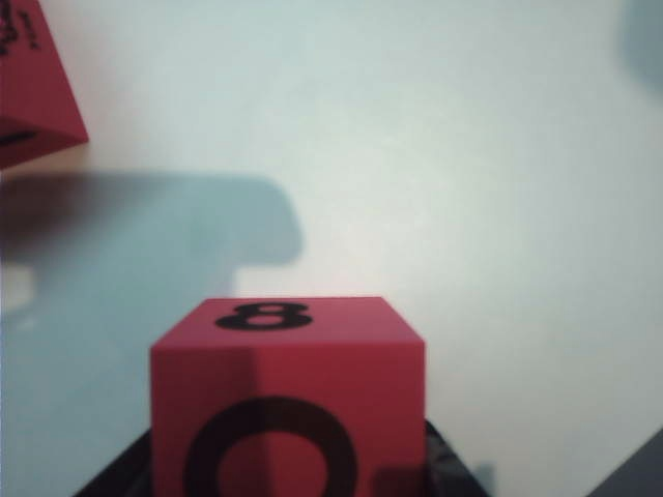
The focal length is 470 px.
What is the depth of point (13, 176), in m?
0.128
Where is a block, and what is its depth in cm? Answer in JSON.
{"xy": [284, 398], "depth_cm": 8.5}
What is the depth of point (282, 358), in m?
0.084
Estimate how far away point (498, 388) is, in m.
0.141
